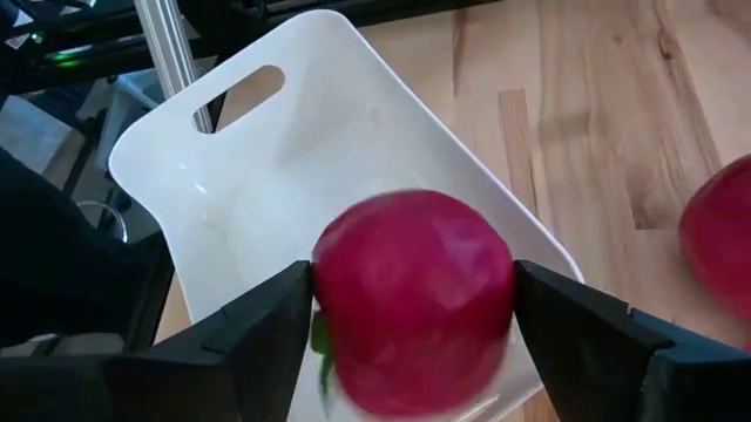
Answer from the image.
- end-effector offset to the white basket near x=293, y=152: left: 6.8 centimetres / up: 0.6 centimetres / forward: 14.3 centimetres
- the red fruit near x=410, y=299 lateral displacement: left: 0.4 centimetres
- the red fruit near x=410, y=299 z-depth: 8.7 centimetres
